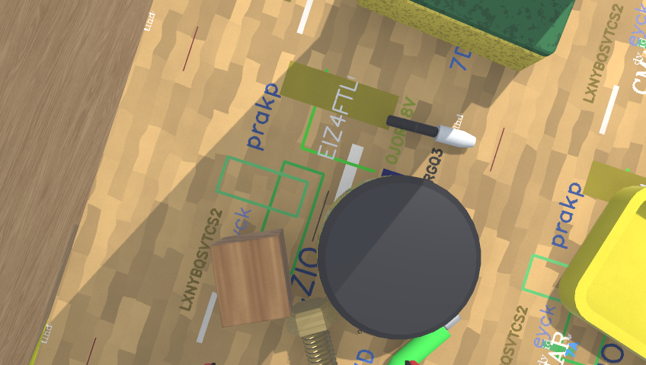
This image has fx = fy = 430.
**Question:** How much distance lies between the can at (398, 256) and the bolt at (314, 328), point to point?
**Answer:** 0.059 m

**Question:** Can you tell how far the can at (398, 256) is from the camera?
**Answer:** 0.216 m

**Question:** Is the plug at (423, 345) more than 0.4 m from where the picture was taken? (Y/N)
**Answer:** N

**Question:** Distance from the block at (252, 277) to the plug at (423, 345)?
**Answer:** 0.105 m

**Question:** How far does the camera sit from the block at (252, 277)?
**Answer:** 0.213 m

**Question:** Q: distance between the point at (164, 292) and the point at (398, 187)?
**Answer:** 0.146 m

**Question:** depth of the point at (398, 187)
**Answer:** 0.216 m

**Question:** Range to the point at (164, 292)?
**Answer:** 0.247 m

